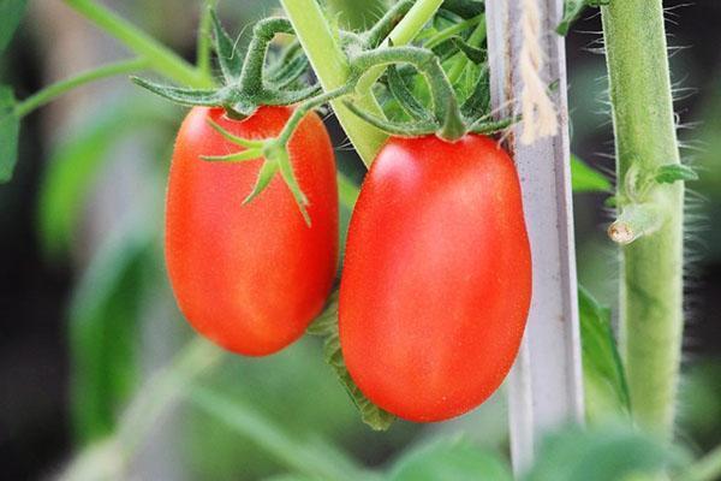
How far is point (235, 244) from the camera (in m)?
0.594
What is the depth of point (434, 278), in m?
0.560
